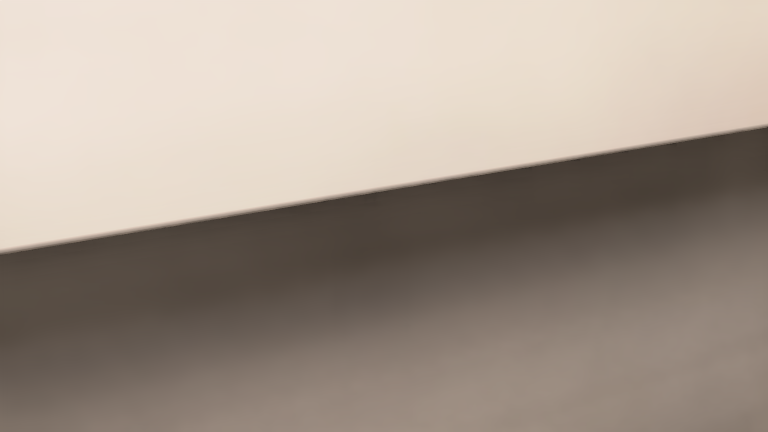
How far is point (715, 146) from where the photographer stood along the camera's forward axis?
0.327 meters

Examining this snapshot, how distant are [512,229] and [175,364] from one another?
0.144m

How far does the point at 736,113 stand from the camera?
0.628 ft

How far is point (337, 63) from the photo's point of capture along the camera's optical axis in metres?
0.143

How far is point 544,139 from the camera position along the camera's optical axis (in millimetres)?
170

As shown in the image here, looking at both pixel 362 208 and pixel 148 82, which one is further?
pixel 362 208

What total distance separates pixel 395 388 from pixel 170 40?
209 millimetres

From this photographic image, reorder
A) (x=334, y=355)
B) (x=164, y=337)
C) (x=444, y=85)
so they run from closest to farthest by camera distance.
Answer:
1. (x=444, y=85)
2. (x=164, y=337)
3. (x=334, y=355)

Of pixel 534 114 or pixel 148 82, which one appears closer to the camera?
pixel 148 82

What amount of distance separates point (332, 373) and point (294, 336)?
0.026 meters

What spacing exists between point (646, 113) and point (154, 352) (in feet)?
0.598

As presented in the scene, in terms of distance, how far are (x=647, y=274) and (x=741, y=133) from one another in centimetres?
7.9

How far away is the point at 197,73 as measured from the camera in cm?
13.3

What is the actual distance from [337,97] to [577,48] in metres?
0.059

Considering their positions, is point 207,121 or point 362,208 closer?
point 207,121

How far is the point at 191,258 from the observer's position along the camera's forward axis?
0.809 ft

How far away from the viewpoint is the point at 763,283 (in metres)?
0.377

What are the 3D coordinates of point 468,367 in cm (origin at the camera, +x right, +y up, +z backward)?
(3.8, -6.8, -31.6)

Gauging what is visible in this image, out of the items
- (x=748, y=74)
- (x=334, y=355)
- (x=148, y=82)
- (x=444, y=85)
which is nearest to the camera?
(x=148, y=82)

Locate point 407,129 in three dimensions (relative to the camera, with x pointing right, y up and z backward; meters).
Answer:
(0.005, 0.019, -0.154)

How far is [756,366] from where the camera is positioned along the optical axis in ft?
1.317

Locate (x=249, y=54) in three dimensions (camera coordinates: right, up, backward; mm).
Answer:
(-26, 31, -135)

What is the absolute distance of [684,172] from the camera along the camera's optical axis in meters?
0.325
